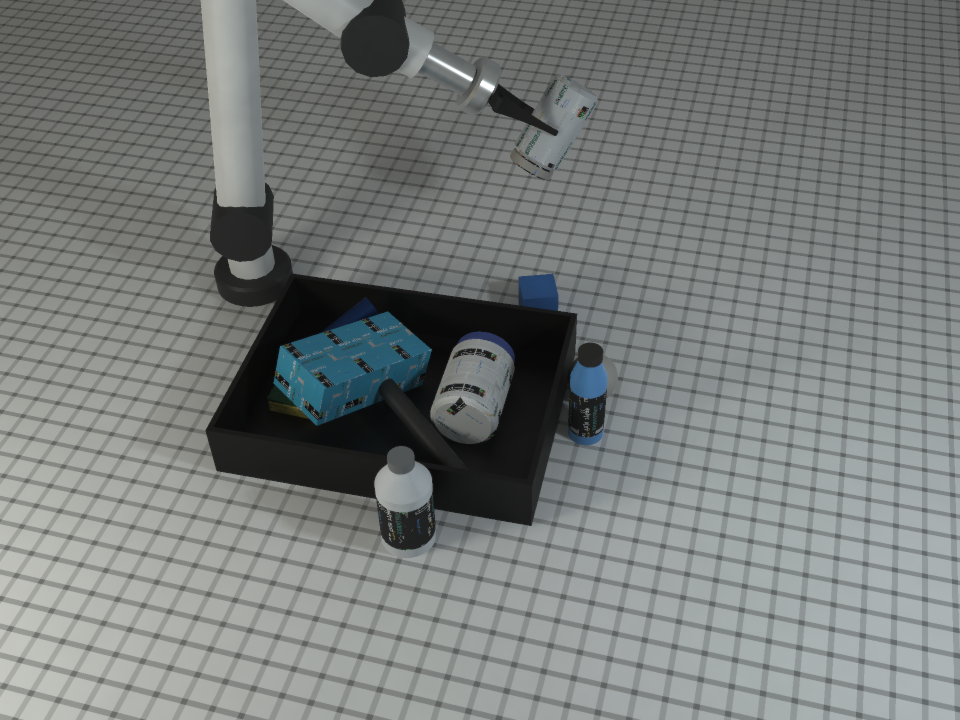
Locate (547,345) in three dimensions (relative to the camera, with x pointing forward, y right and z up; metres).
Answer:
(1.561, 0.092, 0.020)

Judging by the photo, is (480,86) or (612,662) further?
(480,86)

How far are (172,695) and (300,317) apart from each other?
1.948 ft

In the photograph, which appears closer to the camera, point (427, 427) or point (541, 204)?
point (427, 427)

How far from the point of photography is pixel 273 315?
5.012 ft

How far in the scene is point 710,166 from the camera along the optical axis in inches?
74.12

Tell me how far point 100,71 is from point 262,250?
78.3cm

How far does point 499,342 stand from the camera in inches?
58.11

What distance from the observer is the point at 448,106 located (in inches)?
79.94

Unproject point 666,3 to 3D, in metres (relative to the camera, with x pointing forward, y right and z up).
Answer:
(2.288, 0.371, 0.709)

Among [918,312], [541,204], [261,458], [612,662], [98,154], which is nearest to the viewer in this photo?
[612,662]

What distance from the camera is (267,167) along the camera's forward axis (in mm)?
1907

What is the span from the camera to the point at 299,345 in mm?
1433

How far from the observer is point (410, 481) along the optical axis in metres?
1.262

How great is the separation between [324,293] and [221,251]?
15.3cm

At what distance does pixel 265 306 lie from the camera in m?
1.655

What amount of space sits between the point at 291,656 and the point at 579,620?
316 mm
